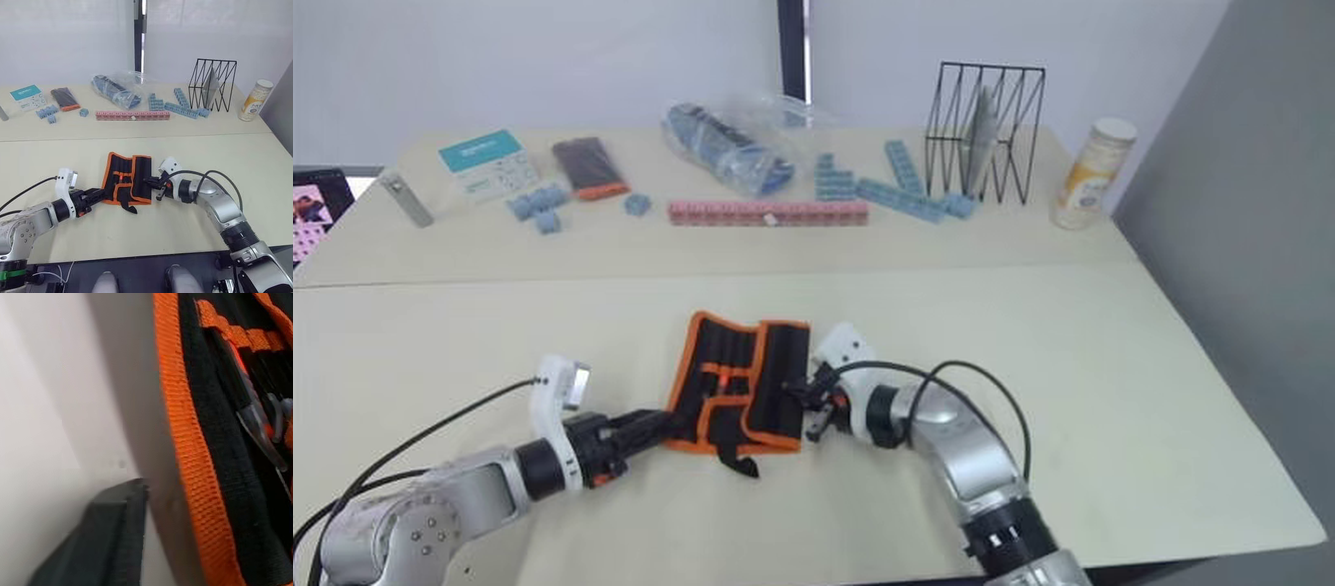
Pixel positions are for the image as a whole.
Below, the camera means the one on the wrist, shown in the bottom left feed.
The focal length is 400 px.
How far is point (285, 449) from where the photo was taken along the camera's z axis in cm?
13.4

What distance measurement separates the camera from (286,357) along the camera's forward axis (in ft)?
0.525

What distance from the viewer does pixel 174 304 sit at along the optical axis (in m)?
0.120

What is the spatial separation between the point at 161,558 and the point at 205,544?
0.66 inches

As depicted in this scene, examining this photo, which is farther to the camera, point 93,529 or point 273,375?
point 273,375

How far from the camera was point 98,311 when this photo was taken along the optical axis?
5.37 inches

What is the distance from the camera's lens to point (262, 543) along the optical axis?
0.104m

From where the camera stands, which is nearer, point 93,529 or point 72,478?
point 93,529

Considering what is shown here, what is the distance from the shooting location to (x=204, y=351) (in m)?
0.118

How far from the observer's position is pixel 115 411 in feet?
0.395

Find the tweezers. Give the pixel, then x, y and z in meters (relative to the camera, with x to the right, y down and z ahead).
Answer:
(263, 428), at (0.038, -0.004, 0.128)

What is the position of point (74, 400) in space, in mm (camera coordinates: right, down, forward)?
(-20, -11, 115)

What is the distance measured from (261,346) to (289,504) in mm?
67

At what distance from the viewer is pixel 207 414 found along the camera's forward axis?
0.352ft

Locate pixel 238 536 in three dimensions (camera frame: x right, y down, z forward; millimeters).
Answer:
(23, 25, 98)

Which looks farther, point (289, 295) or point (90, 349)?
point (289, 295)

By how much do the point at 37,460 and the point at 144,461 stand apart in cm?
3.1

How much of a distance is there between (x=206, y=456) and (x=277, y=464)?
3.8cm
